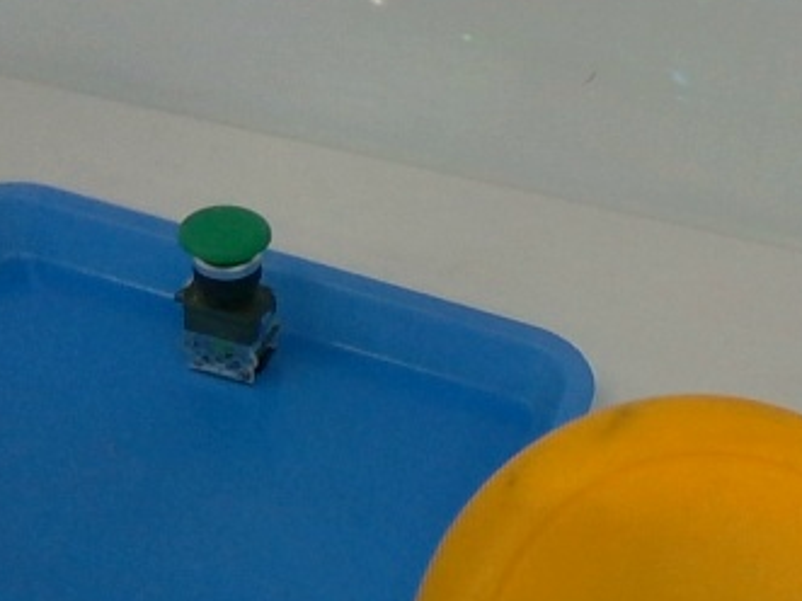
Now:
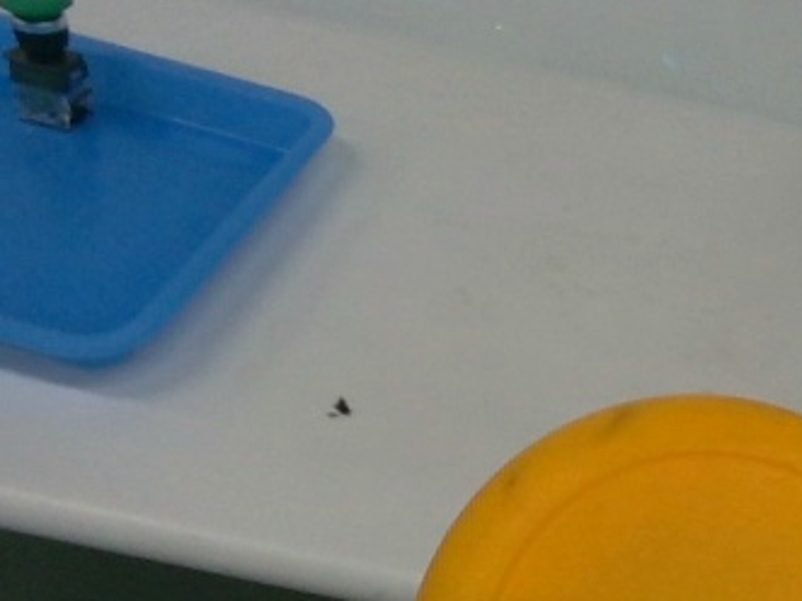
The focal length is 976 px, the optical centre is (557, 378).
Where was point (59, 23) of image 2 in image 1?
[252, 264]
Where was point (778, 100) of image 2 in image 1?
out of view
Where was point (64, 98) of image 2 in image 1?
[249, 348]
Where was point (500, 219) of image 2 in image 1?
hidden
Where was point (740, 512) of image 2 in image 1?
moved
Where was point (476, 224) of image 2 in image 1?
hidden
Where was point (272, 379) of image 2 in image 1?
out of view
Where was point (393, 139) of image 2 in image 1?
[637, 361]
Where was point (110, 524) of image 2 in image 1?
out of view
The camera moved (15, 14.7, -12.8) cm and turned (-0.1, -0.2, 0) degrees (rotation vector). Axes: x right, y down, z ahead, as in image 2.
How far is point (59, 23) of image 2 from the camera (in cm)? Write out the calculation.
Same point in image 1: (252, 264)
Lens distortion: small
With the camera's turn undone = (252, 264) rotated by (0.1, 0.2, 0) degrees = (256, 262)
Parallax in y = 262 - 23 = 239 px
Pixels from centre = 262 - 378 = -116 px
Depth = (focal length * move down - pixels from centre * move ahead) / parallax = (976 * 14.7 - (-116) * (-12.8)) / 239 = (14347.2 - 1484.8) / 239 = 12862.4 / 239 = 53.8 cm
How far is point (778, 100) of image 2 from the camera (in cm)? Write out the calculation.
Same point in image 1: out of view, so can't triangulate
Depth by eye ≈ 75.8 cm
